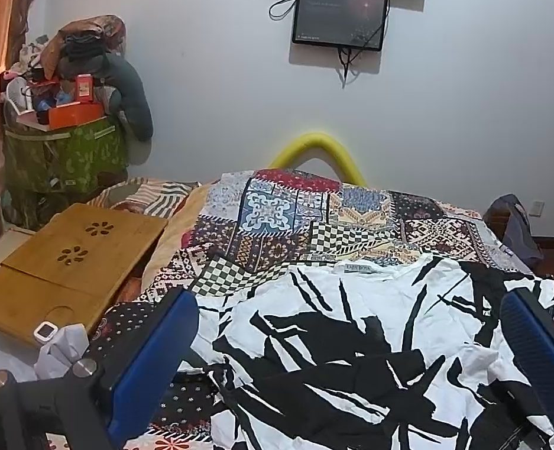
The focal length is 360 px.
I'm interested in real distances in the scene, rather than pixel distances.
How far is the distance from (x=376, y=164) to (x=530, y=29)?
106.7 centimetres

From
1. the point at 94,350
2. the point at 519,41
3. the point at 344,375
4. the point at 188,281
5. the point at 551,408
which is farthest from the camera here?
the point at 519,41

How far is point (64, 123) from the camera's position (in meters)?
1.329

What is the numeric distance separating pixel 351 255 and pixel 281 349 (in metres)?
0.339

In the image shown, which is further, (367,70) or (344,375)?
(367,70)

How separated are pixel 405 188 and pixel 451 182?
0.244 metres

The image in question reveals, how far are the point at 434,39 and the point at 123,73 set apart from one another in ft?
4.760

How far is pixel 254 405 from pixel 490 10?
1799 mm

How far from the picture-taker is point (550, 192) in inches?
63.63

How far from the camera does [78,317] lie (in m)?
0.588

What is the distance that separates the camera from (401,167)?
167.8 centimetres

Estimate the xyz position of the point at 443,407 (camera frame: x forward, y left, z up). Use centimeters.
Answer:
(31.9, -16.4, -19.9)

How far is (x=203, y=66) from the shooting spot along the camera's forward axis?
159.5cm

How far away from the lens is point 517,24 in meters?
1.261

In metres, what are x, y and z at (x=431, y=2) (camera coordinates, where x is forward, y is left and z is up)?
(1.304, -0.660, 1.002)

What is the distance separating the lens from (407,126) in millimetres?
1585

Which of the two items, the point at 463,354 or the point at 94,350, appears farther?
the point at 94,350

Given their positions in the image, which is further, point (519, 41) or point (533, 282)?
point (519, 41)

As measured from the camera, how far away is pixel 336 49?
4.847ft

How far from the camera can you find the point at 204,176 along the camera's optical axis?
1.836 m

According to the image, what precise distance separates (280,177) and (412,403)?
77.2 centimetres

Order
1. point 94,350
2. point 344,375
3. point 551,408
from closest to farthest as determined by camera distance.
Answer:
point 551,408 → point 344,375 → point 94,350

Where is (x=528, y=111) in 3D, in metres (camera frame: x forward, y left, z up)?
(1.444, -1.251, 0.561)
